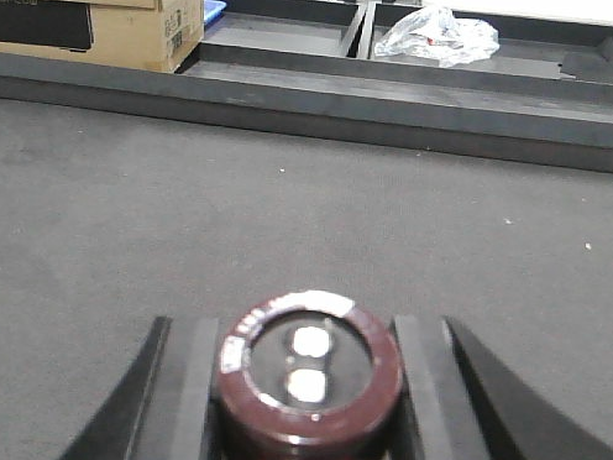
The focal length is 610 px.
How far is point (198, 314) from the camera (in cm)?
59.6
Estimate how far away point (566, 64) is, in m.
1.573
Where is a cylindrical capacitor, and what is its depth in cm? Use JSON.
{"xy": [309, 366], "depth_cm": 9.6}
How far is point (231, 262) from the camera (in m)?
0.667
